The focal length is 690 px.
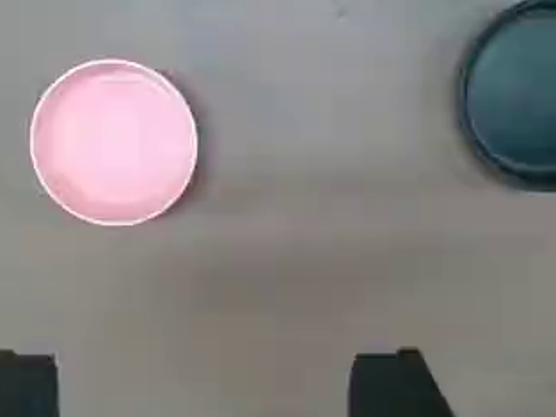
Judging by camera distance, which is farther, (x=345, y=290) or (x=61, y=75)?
(x=345, y=290)

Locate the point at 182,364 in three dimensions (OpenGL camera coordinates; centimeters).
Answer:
(-8.9, -14.3, -64.4)

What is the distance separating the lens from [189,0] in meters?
0.568

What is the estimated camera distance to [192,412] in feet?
2.147

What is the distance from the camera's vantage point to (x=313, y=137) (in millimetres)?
598

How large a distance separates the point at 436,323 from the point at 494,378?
78 millimetres

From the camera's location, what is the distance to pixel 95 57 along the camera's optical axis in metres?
0.577

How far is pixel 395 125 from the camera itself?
598mm

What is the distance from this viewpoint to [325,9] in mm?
573

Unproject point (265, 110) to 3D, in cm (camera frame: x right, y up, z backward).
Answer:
(-1.1, 8.5, -59.2)

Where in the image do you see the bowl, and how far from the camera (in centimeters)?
(112, 141), 57.8 centimeters

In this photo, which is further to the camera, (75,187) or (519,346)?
(519,346)

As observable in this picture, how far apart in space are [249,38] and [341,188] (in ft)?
0.507

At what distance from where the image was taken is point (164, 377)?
2.119 feet

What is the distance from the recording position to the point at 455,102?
59.4 cm

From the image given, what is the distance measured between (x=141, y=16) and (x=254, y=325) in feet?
0.962

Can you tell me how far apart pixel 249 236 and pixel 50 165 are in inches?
7.17
